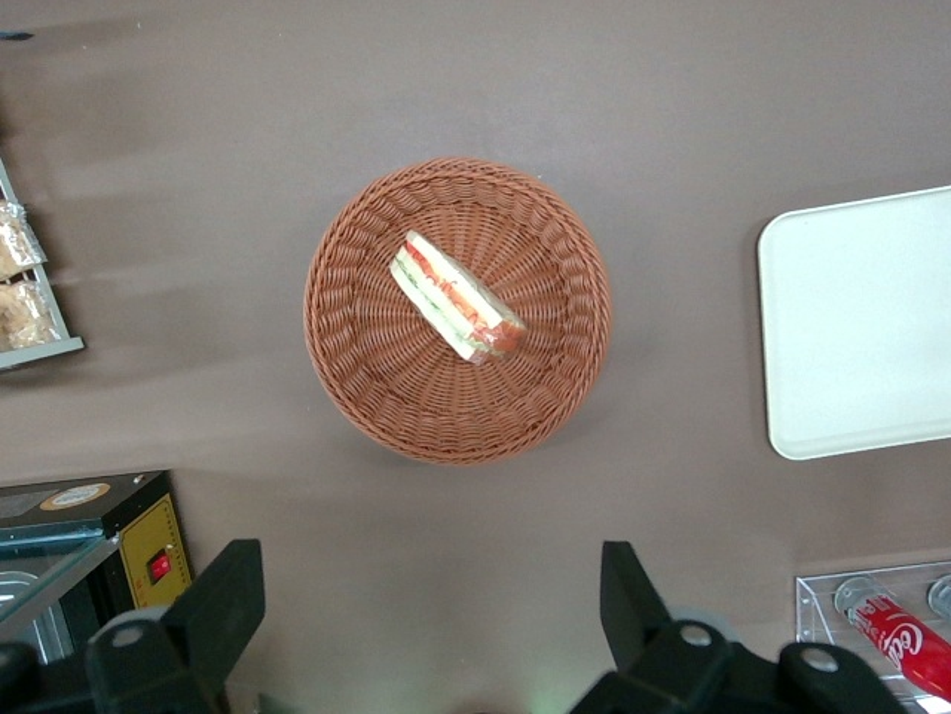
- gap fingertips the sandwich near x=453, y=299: 34.9 centimeters
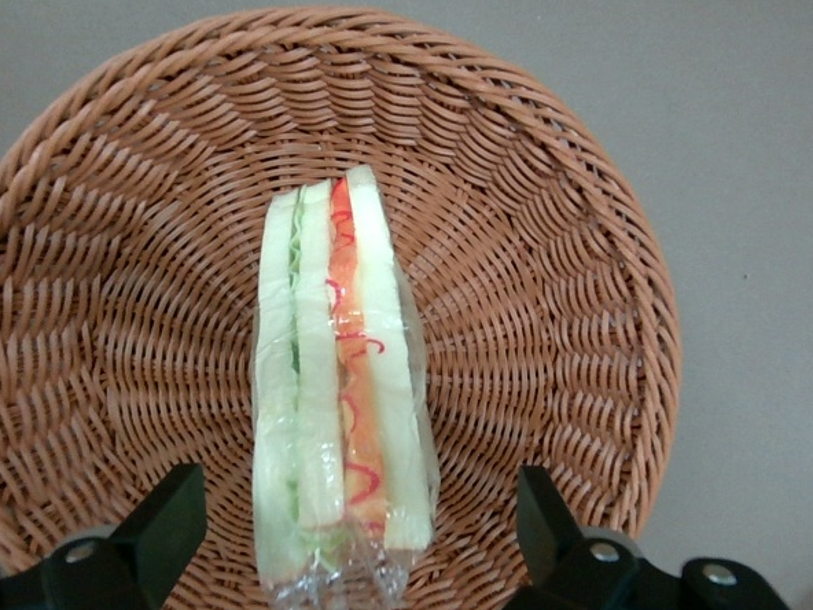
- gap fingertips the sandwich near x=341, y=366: 3.4 centimeters
